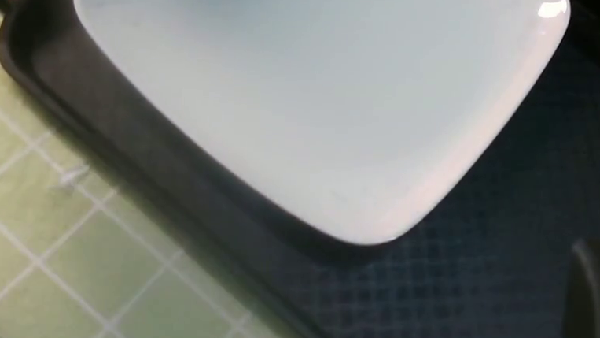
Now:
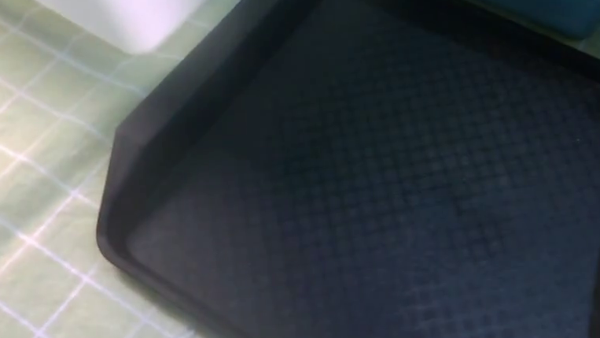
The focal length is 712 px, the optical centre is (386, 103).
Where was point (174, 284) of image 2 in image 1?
[75, 114]
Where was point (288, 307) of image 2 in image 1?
[201, 162]
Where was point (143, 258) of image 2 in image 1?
[42, 80]
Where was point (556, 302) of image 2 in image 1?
[485, 207]
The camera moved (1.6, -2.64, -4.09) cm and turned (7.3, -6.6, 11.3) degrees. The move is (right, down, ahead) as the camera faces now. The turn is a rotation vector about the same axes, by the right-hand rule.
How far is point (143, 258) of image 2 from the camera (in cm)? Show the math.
In image 1: (42, 80)
Lens distortion: small
Without the rotation = (42, 80) rotated by (-7.3, 6.6, -11.3) degrees = (146, 227)
Parallax in y = 227 − 258 = -31 px
Pixels from centre = 227 − 103 = 124 px
Depth = (focal length × move down − pixels from centre × move ahead) ÷ parallax = (712 × (-2.64) − 124 × (-4.09)) ÷ (-31) = (-1879.68 − (-507.16)) ÷ (-31) = -1372.52 ÷ (-31) = 44.3 cm
